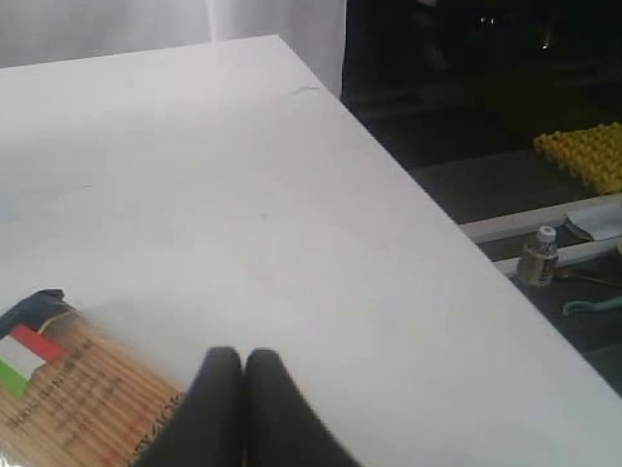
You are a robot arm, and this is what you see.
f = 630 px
<question>If the long Italian-flag pasta packet at <44, 405> were pushed directly toward the centre of the photo, which way would it move in the image, right or left?</question>
<answer>right</answer>
<question>To centre the long Italian-flag pasta packet at <44, 405> in view, should the wrist camera pan right or left?</question>
<answer>left</answer>
<question>With the gripper at the image centre, which of its sides is more likely to bump the small bottle at <540, 254>, right or left?</question>
<answer>right</answer>
<question>If air were blown at the small bottle at <540, 254> from the photo's middle outward, which way would the small bottle at <540, 254> be pushed, right or left?</question>
<answer>right</answer>
<question>Would it be correct to say the small bottle at <540, 254> sits farther from the lens than the long Italian-flag pasta packet at <44, 405>?</question>
<answer>yes</answer>
